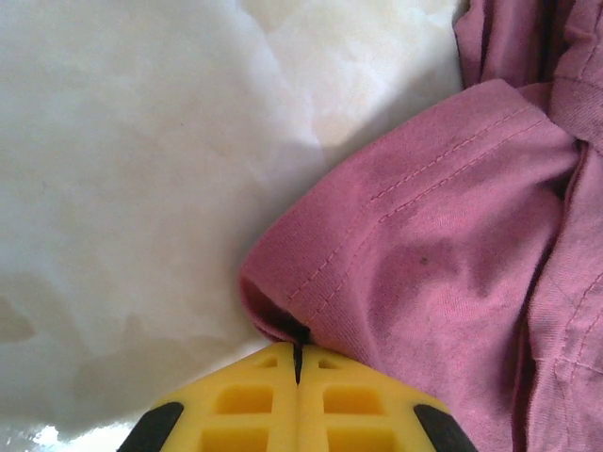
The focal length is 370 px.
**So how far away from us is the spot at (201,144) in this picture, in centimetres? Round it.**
Measured from the camera, the spot at (201,144) is 8 cm away.

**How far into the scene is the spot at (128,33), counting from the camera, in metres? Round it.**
The spot at (128,33) sits 0.07 m from the camera.

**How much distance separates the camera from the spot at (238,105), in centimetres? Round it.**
The spot at (238,105) sits 8 cm from the camera.

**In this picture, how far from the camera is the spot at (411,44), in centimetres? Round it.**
Seen from the camera, the spot at (411,44) lies at a depth of 11 cm.

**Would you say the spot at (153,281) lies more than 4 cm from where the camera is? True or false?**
true

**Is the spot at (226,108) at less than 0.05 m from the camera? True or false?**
false

